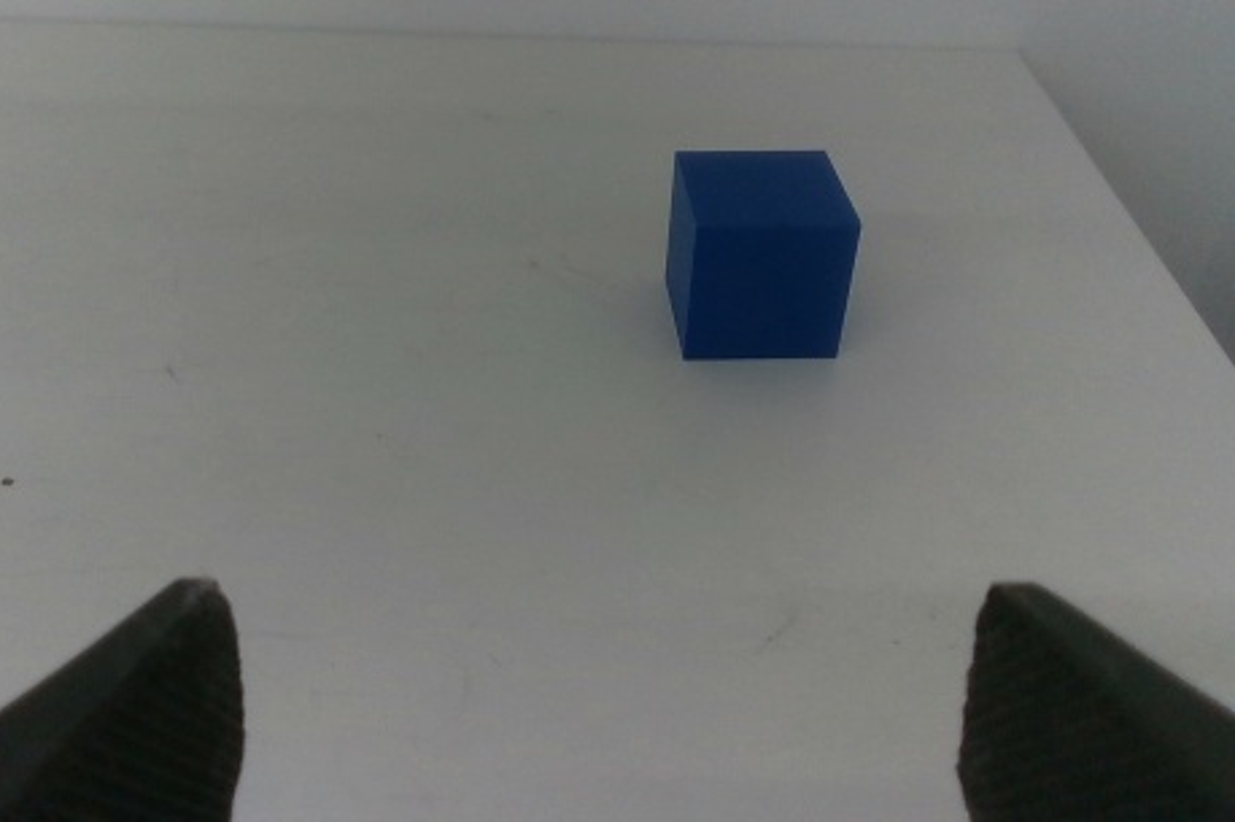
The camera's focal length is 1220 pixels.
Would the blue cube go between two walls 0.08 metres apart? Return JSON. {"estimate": true}
